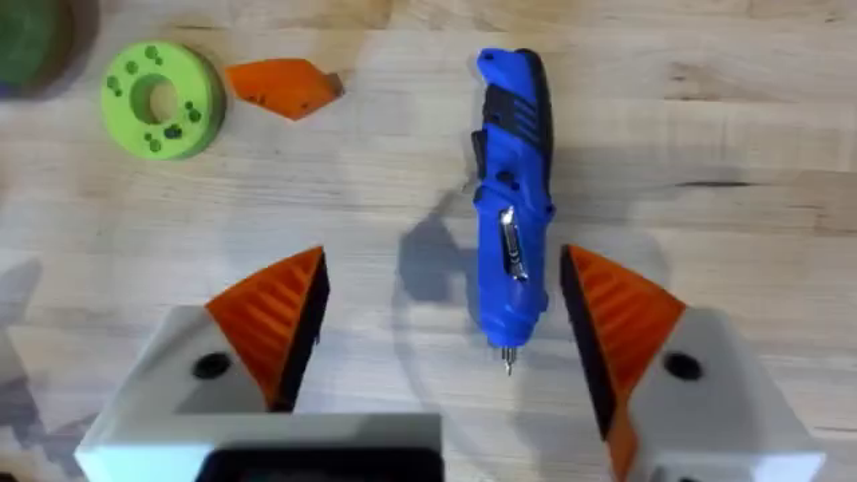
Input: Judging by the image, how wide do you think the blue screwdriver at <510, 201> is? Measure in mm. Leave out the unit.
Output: 53
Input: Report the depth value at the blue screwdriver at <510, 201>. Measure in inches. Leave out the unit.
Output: 12.8
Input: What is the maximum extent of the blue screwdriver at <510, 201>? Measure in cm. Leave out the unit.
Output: 20.0
